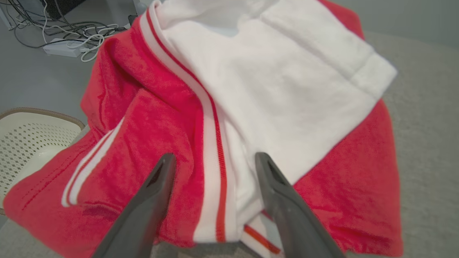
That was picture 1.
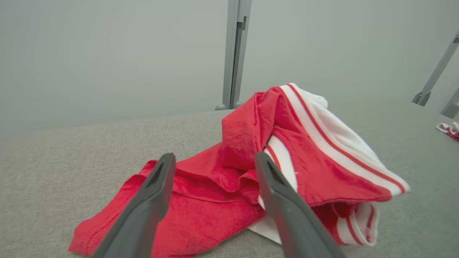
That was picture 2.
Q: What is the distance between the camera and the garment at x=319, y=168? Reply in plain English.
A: 16.2 centimetres or so.
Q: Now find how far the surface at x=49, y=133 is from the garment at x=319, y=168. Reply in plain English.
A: Straight line: 39.0 centimetres.
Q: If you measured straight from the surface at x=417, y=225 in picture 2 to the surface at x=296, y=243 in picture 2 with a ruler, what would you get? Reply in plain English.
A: About 22.8 centimetres apart.
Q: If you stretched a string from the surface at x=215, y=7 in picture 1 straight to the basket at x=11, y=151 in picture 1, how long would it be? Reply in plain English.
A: approx 75.1 centimetres
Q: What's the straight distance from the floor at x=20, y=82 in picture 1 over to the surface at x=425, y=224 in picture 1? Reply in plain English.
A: Just about 132.5 centimetres.
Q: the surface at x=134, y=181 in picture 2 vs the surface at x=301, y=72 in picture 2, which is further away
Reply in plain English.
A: The surface at x=301, y=72 in picture 2, by depth.
